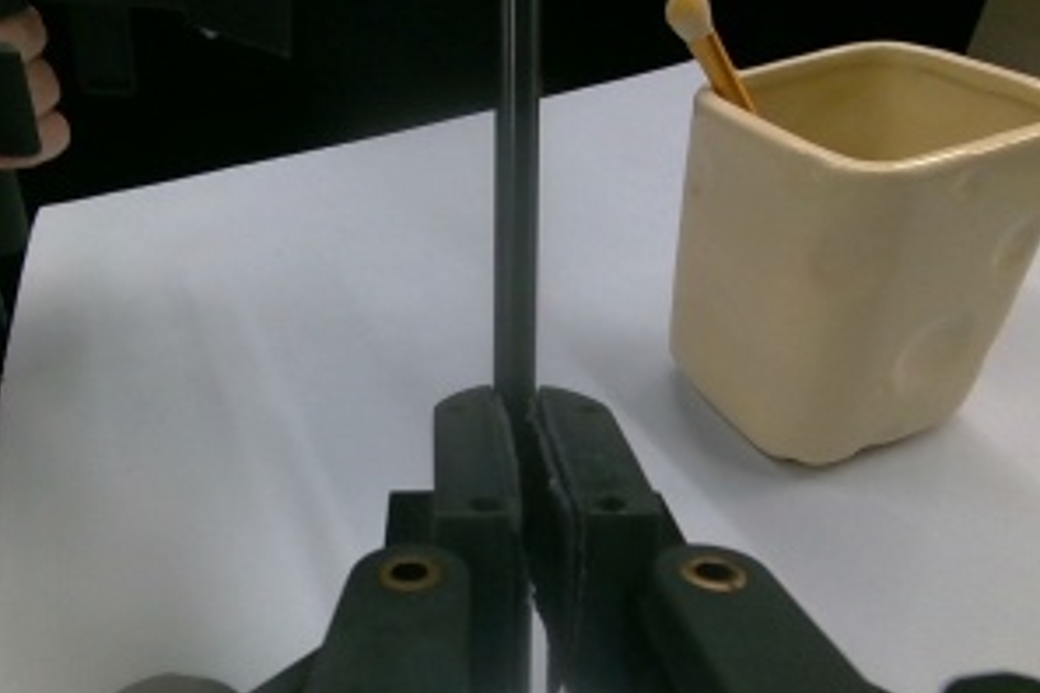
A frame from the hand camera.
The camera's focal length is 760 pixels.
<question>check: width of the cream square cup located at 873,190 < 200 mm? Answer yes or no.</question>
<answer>Yes.</answer>
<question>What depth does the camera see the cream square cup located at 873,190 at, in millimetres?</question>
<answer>185 mm.</answer>
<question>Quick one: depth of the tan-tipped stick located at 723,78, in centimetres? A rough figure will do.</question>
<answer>23 cm.</answer>
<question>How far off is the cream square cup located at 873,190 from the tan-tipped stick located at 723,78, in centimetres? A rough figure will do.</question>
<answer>7 cm.</answer>
